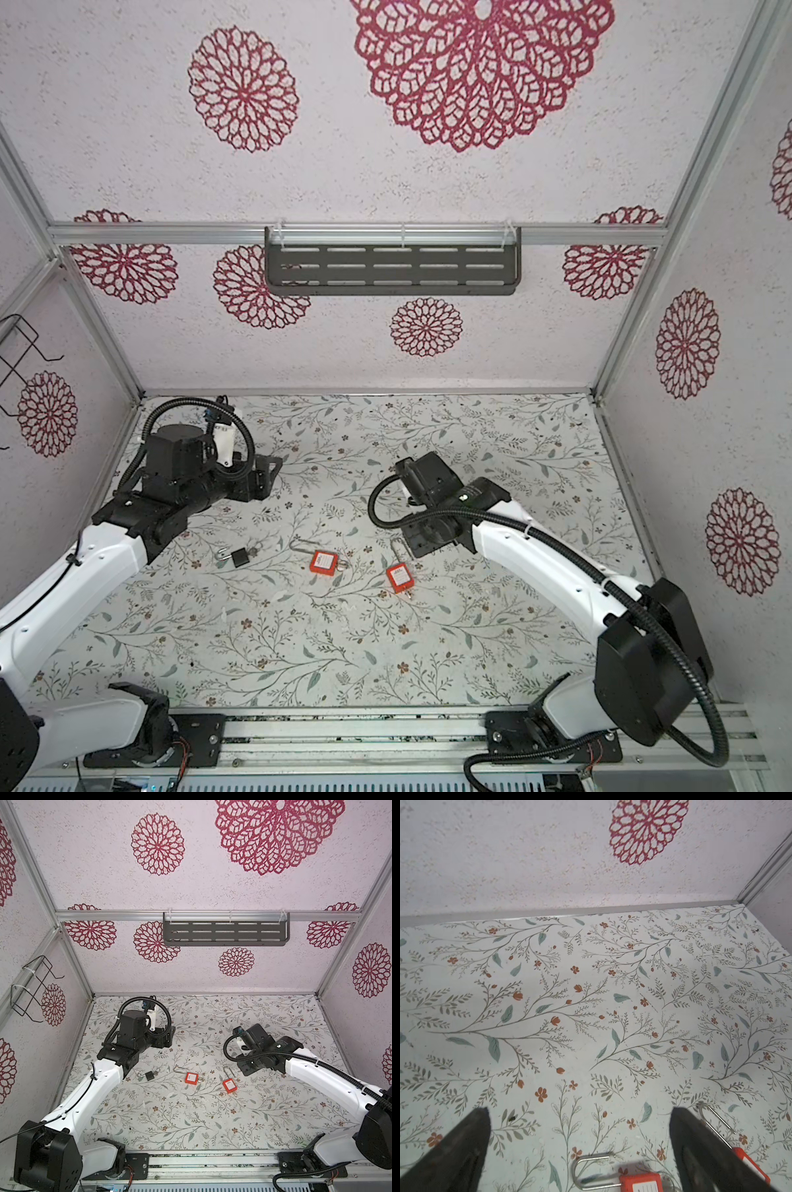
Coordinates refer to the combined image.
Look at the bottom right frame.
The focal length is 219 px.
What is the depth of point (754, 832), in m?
0.54
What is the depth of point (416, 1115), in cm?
26.1
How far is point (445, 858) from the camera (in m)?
0.38
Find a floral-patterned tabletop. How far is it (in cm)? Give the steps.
Location: (522, 1003)
Opposite edges: (598, 915), (598, 1174)
Size in pixels = 1174 − 915 = 259 px
Real size ≈ 44.3 cm
Depth = focal length × real size / size in pixels = 219 × 44.3 / 259 = 37.5 cm
